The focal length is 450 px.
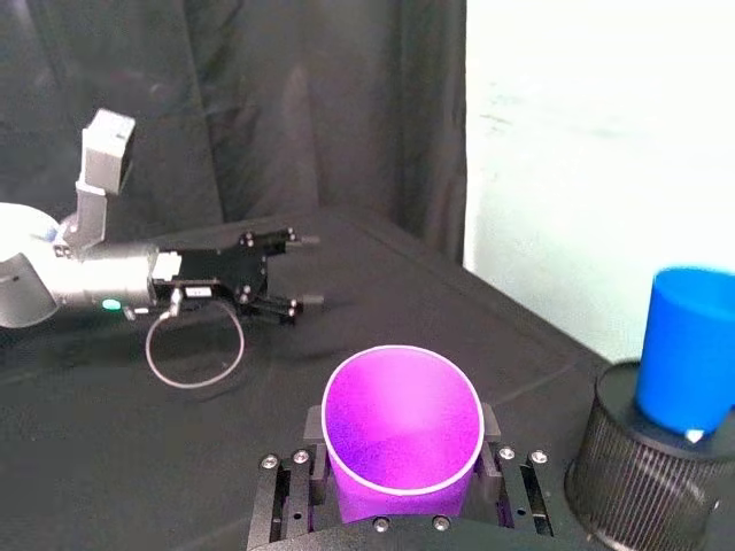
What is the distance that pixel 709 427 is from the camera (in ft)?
0.829

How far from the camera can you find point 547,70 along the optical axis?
0.766 meters

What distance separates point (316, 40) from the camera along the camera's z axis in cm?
76.9

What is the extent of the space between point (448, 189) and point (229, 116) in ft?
1.559

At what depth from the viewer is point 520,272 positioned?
93.5 cm

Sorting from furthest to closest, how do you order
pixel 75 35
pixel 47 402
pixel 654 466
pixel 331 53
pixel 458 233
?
pixel 458 233 > pixel 331 53 > pixel 75 35 > pixel 47 402 > pixel 654 466

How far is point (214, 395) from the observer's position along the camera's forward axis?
42.8 centimetres

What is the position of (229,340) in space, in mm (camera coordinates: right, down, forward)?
(-152, 71, 501)

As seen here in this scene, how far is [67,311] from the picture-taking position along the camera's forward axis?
56.2 centimetres

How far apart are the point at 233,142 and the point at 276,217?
0.489 feet

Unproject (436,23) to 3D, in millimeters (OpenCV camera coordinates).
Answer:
(130, -469, 831)

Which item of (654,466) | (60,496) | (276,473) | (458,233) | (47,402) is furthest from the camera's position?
(458,233)

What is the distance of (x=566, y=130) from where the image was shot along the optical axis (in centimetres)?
75.5

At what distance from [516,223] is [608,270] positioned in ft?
0.730

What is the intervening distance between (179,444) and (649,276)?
0.670m

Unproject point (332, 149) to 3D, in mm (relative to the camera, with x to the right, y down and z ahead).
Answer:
(-64, -239, 853)

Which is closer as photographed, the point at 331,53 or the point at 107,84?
the point at 107,84

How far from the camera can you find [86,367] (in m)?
0.465

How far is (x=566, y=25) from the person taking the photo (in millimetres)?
712

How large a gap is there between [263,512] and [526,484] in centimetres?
7.9

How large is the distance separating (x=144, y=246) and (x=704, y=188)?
0.664m

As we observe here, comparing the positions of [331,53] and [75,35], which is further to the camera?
[331,53]

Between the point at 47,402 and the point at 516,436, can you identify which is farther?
the point at 47,402
